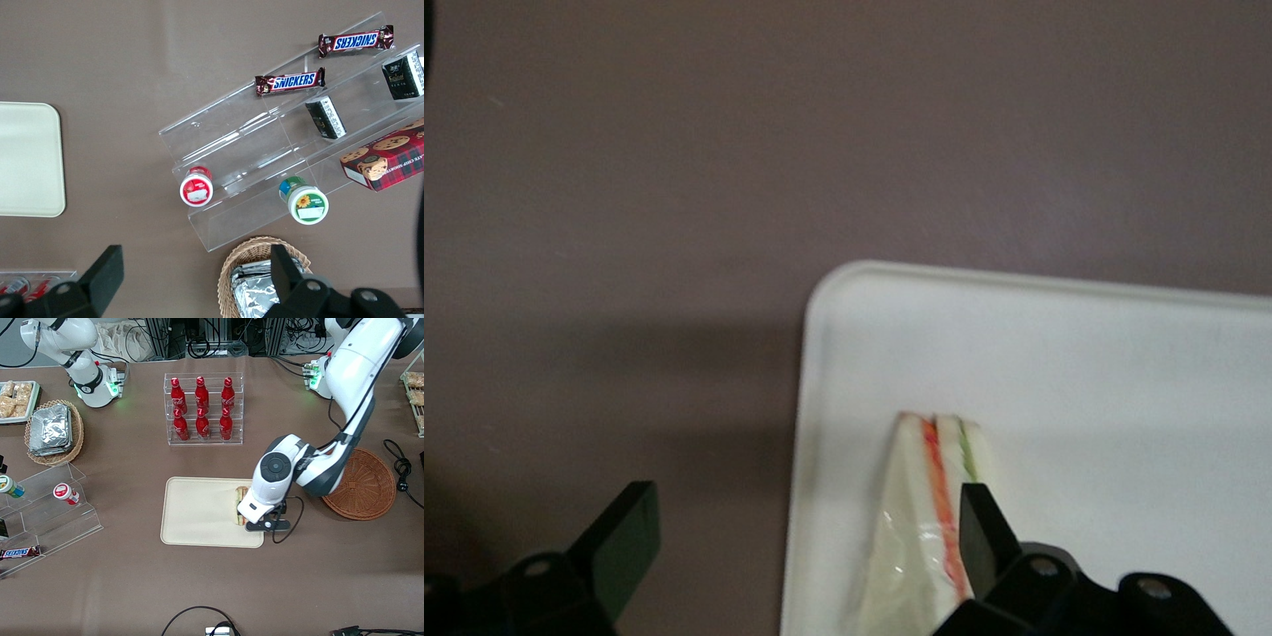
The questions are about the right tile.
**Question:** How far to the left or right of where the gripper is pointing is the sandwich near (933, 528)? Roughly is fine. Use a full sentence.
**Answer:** For the fingers to line up with the sandwich near (933, 528), the hand should shift 6 cm to the right.

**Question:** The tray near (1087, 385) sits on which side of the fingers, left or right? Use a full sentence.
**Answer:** Horizontally, the tray near (1087, 385) is offset from the gripper to the right.

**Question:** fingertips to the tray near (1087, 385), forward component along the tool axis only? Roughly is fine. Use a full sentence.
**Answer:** Measured along the approach axis, the fingertips are short of the tray near (1087, 385) by 13 cm.

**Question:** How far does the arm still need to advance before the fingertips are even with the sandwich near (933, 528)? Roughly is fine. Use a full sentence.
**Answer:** Ignoring sideways offset, the sandwich near (933, 528) is ahead of the fingertips along the approach axis by 9 cm.

